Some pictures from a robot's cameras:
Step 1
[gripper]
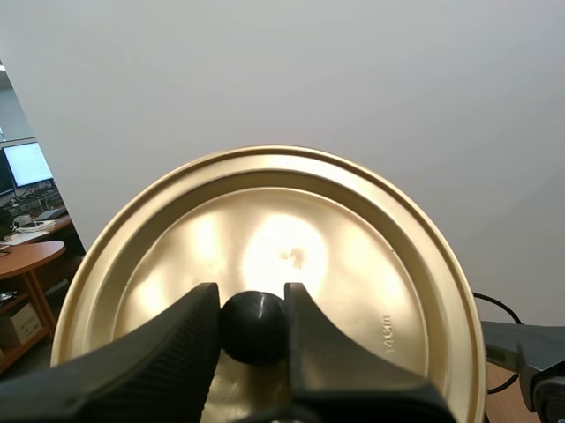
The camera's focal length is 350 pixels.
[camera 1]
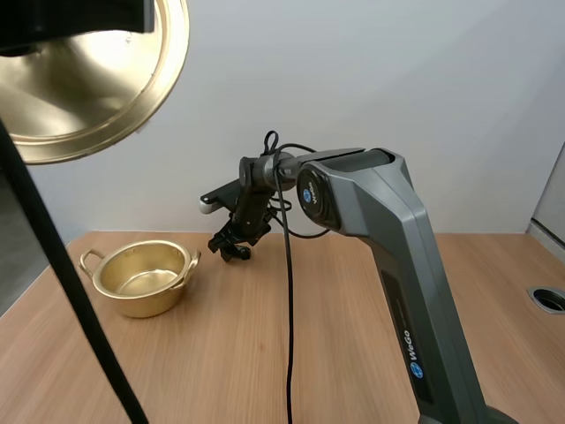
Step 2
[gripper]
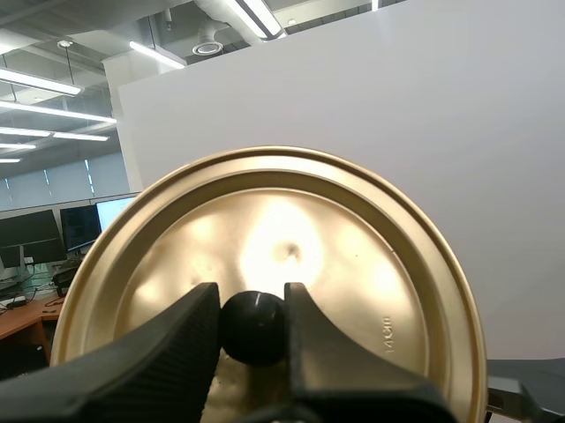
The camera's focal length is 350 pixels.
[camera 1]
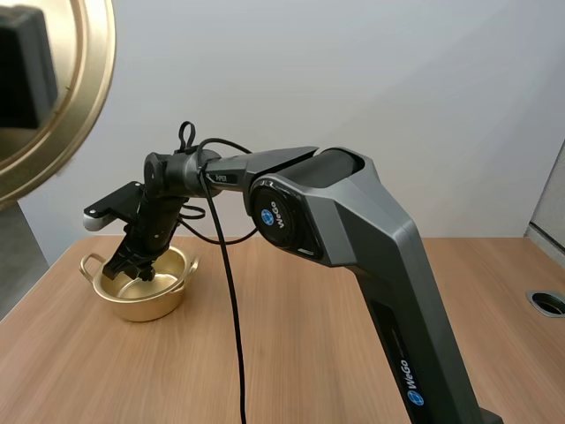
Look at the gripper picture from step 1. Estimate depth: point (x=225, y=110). 0.547 m
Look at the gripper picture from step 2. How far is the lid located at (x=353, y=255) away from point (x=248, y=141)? 0.561 m
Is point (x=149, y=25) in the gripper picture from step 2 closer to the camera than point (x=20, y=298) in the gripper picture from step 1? No
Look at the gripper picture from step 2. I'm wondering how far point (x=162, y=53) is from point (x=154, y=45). 0.087 m
